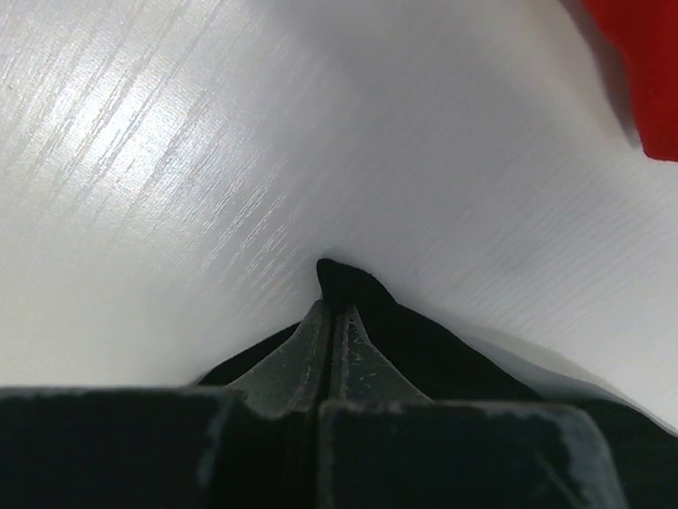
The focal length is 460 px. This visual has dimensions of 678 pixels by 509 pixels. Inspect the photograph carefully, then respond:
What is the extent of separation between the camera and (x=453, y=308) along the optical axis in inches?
6.09

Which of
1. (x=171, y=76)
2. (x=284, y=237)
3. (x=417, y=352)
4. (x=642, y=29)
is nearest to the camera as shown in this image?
(x=642, y=29)

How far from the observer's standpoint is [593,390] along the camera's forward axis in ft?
0.604

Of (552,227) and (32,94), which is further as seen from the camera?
(552,227)

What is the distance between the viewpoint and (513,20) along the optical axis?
0.354ft

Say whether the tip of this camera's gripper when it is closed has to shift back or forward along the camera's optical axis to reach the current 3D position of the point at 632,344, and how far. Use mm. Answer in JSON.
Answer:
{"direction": "forward", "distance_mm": 22}

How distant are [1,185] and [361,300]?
10.3cm

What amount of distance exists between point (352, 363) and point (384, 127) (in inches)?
2.45

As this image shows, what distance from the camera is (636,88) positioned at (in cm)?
10.2

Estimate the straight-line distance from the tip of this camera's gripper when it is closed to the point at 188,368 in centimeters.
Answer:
5.7

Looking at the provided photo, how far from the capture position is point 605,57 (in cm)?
11.3

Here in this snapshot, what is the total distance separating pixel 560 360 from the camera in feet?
0.567

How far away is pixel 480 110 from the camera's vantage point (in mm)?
119

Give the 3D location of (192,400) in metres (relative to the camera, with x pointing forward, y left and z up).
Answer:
(0.034, 0.011, -0.011)

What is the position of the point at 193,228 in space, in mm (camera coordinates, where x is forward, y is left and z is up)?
(131, 41, 7)

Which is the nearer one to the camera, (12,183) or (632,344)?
(12,183)

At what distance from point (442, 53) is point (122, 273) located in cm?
10.8

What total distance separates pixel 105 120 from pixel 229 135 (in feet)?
0.098

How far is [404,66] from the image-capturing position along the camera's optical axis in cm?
11.2

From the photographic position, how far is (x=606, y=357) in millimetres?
174

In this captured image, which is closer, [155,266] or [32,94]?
[32,94]

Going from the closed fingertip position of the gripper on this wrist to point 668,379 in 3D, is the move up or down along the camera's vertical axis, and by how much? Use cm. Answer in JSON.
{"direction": "down", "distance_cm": 3.4}

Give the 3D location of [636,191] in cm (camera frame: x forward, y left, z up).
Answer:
(13.6, -9.1, 1.9)

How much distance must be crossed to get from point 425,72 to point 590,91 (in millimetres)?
46

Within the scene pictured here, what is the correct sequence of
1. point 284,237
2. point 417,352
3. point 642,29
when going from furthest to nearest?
1. point 417,352
2. point 284,237
3. point 642,29

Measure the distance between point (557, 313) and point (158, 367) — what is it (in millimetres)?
141

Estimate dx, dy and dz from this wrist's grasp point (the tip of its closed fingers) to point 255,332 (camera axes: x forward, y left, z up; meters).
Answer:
(0.004, 0.027, -0.008)
